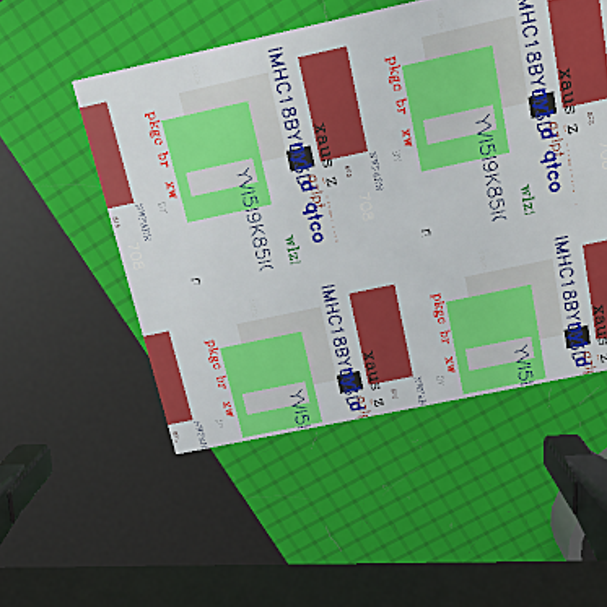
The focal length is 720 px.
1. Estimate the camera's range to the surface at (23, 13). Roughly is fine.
355 mm, roughly.
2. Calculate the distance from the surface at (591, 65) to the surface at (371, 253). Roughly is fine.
approx 144 mm
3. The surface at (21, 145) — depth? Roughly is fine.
Roughly 373 mm.
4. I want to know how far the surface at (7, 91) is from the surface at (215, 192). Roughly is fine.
117 mm or so.
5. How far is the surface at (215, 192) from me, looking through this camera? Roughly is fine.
The camera is 376 mm from the surface at (215, 192).
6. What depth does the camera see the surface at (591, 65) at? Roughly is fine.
Around 354 mm.
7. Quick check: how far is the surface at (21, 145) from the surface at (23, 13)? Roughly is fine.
Around 65 mm.
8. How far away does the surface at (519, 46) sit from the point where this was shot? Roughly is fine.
About 353 mm.
